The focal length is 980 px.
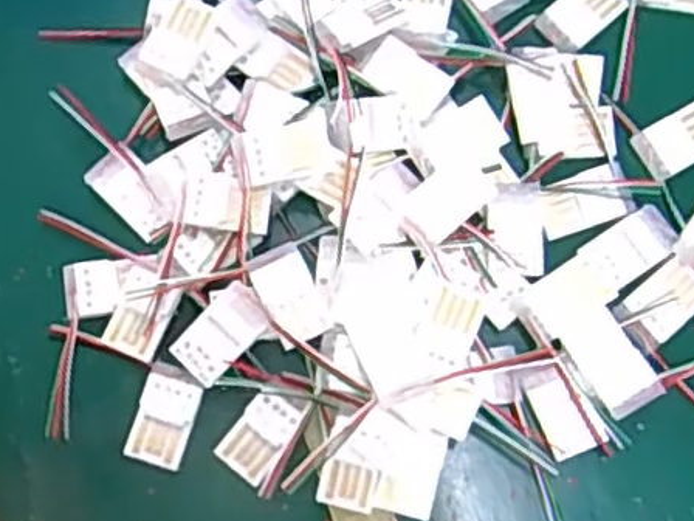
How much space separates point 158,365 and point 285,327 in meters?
0.03

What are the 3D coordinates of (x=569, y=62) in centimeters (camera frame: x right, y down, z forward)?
(4.9, -4.3, 21.7)

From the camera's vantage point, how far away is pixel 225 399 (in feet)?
0.65

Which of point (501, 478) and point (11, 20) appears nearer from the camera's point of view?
point (501, 478)

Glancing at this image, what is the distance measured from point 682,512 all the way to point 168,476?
0.335 ft

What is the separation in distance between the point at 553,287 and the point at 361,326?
40mm

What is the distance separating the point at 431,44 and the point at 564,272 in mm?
57

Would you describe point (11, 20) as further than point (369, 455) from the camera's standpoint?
Yes

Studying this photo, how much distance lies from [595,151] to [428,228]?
4.3 centimetres

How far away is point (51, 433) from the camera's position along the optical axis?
0.20 meters

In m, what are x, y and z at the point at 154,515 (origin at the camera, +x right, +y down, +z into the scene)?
(-0.038, 0.051, 0.194)

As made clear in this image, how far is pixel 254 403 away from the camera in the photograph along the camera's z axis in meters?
0.20

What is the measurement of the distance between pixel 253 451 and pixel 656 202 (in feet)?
0.32

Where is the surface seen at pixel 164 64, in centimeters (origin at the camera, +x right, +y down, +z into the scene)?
(-3.9, -4.2, 20.9)

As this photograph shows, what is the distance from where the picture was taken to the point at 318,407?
0.20m

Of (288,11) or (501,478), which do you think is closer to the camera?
(501,478)

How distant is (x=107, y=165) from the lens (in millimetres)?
210

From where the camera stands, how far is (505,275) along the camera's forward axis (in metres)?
0.20

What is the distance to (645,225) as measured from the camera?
20.6 centimetres

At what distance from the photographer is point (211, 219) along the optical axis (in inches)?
7.97

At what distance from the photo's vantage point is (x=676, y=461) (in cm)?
19.6
